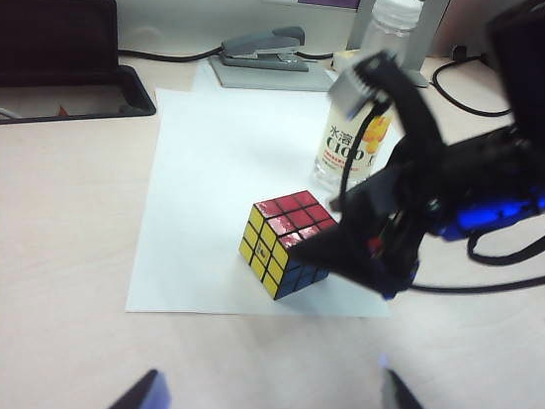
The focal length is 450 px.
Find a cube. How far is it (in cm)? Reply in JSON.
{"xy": [283, 221], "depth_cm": 35.2}
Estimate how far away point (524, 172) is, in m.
0.251
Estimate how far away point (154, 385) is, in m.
0.090
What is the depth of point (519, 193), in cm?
25.5
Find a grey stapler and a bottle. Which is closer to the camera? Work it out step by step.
Grey stapler: pixel (268, 50), depth ≈ 66.0 cm
Bottle: pixel (396, 10), depth ≈ 38.3 cm
Depths: 38.3 < 66.0
Closer: bottle
